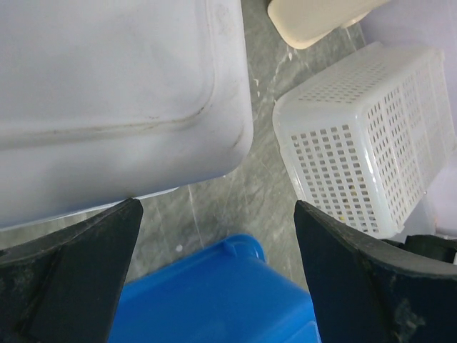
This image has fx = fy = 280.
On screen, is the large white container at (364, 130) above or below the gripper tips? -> above
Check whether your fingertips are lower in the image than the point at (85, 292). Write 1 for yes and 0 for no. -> 0
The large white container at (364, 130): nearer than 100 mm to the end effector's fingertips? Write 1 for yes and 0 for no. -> 0
